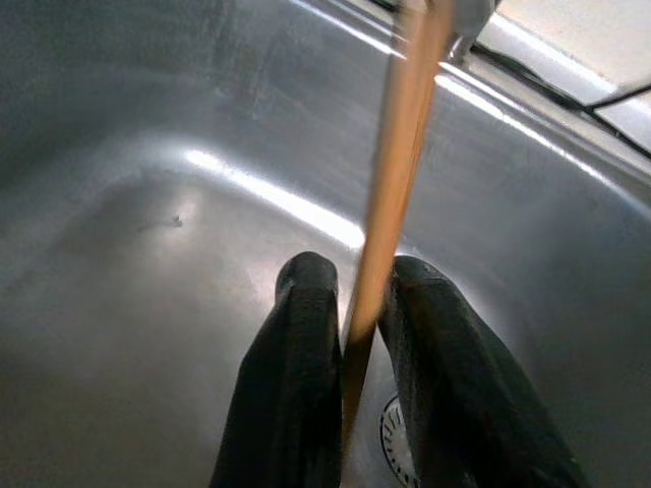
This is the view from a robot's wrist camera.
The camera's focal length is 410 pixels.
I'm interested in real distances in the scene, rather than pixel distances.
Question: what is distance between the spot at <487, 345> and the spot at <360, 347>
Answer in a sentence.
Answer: The spot at <487, 345> and the spot at <360, 347> are 3.0 centimeters apart.

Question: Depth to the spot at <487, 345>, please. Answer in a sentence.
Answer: From the viewpoint of this photo, the spot at <487, 345> is 6.4 centimeters away.

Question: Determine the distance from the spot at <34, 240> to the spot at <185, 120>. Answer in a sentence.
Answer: The segment joining the spot at <34, 240> and the spot at <185, 120> has a length of 14.5 centimeters.

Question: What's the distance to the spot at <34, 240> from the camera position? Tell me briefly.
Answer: The spot at <34, 240> is at a depth of 28.8 centimeters.

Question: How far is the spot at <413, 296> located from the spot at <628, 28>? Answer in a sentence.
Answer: The vector from the spot at <413, 296> to the spot at <628, 28> has a length of 38.3 centimeters.

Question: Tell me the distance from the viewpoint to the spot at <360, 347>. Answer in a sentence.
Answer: From where the picture was taken, the spot at <360, 347> is about 8.7 centimeters away.

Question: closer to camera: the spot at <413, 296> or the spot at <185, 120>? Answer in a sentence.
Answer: Looking at the spot at <413, 296> and the spot at <185, 120>, the camera sits closer to the spot at <413, 296>.

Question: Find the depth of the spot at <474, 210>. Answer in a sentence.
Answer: The distance between the lens and the spot at <474, 210> is 33.0 centimeters.

